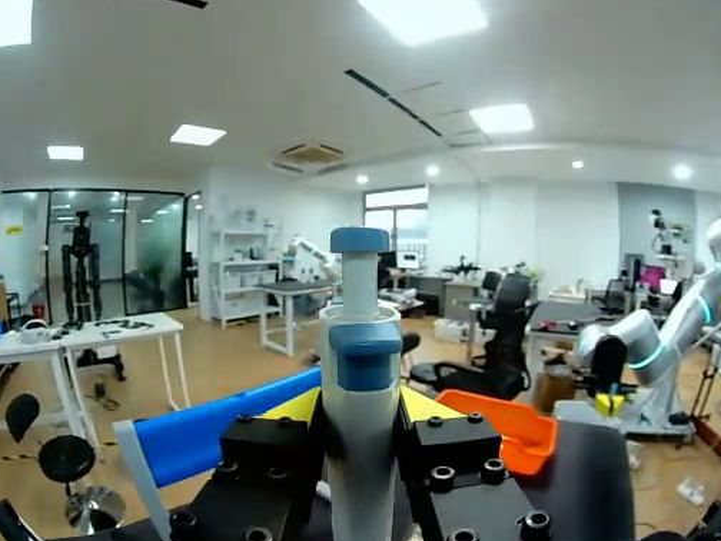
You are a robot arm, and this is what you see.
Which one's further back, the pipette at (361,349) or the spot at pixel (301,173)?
spot at pixel (301,173)
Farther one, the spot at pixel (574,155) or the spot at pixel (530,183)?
spot at pixel (530,183)
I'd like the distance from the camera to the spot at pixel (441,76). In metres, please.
2.10
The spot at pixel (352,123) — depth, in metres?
3.19
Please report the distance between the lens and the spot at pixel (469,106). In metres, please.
2.58
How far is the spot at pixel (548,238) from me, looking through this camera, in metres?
4.45
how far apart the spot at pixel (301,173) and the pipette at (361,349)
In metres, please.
5.46
